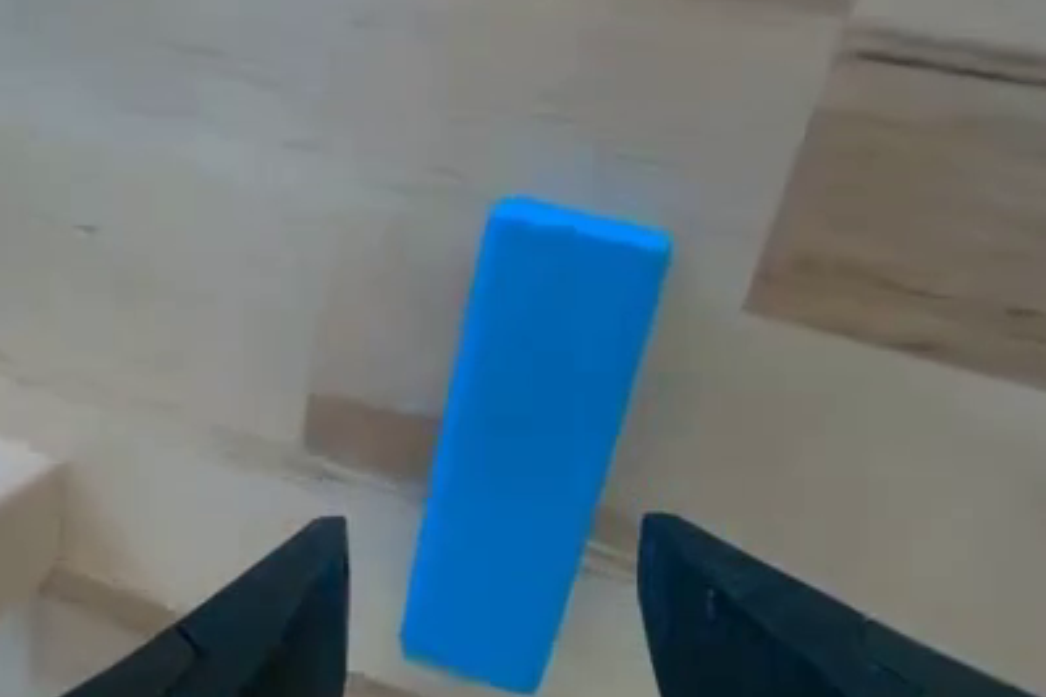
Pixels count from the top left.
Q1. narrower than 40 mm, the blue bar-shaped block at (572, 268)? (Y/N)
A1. Y

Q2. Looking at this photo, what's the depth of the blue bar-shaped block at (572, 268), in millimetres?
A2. 113 mm

